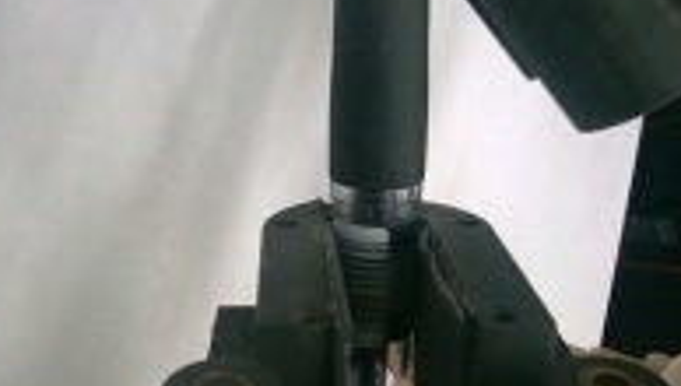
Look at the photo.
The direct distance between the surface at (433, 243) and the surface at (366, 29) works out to 1.1 in.
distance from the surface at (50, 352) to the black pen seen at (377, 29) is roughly 3.1 in
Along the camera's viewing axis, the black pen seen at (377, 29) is 3.5 in out.
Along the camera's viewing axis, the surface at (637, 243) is 74.8 in out.
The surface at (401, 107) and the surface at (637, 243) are 76.8 in apart.
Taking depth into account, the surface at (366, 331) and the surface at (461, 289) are 0.7 in apart.
